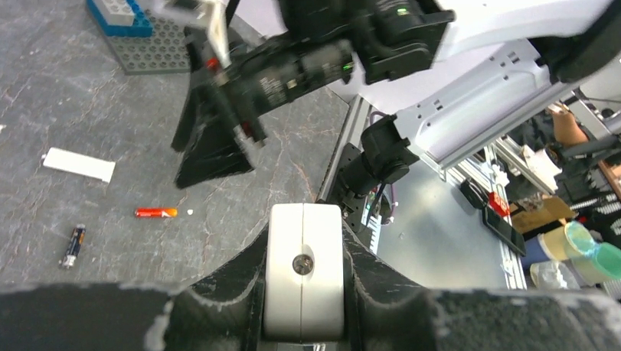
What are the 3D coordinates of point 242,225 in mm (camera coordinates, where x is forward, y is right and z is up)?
(433, -89, -66)

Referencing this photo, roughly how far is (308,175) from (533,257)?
2520mm

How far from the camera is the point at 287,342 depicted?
78 mm

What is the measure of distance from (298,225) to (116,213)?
13.19 inches

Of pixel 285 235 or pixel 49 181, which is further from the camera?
pixel 49 181

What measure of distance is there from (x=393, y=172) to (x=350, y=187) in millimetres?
93

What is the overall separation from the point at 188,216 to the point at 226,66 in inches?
8.07

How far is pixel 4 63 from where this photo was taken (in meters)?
0.368

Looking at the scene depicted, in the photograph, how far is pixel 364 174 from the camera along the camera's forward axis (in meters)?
0.554

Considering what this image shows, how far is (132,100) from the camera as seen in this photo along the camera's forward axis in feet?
1.438

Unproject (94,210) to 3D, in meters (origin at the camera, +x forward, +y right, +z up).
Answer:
(0.340, -0.224, -0.037)

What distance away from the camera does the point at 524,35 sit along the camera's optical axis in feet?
1.114

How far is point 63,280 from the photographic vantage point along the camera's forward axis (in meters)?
0.295

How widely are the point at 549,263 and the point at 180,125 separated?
272.9 centimetres

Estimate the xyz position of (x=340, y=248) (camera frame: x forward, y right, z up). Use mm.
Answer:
(84, 8, -19)

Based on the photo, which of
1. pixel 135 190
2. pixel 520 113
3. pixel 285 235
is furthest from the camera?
pixel 520 113

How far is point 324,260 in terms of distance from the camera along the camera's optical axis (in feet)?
0.268

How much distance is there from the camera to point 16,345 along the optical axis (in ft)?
0.100

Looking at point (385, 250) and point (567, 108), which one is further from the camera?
point (567, 108)

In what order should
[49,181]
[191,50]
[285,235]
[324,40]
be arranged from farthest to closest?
[49,181] > [191,50] > [324,40] > [285,235]

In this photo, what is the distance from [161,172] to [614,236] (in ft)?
11.131

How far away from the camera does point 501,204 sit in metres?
0.939

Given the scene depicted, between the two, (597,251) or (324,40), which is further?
(597,251)
